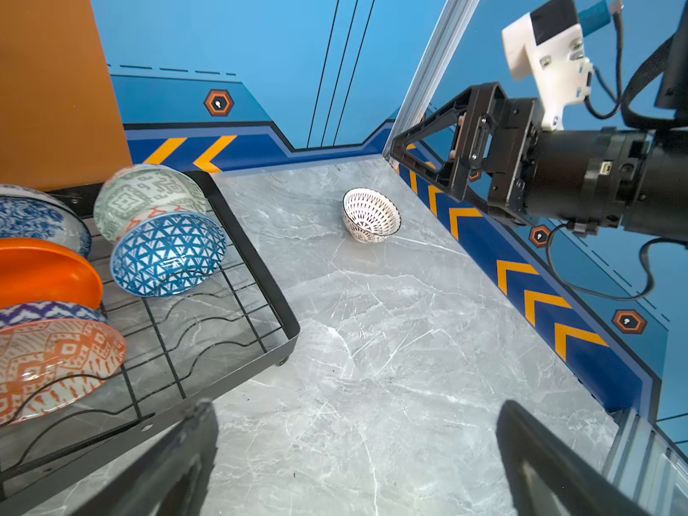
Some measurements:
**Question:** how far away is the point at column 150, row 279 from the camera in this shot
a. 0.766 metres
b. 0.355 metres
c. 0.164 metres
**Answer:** b.

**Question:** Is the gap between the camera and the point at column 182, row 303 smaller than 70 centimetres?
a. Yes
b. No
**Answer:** a.

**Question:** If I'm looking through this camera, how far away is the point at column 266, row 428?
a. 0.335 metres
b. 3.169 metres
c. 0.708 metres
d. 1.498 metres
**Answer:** a.

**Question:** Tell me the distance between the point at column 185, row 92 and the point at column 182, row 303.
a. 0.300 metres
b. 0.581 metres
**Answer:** a.

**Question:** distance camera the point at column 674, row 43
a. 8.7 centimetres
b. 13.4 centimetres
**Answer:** b.

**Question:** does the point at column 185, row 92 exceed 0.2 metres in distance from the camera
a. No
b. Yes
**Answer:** b.

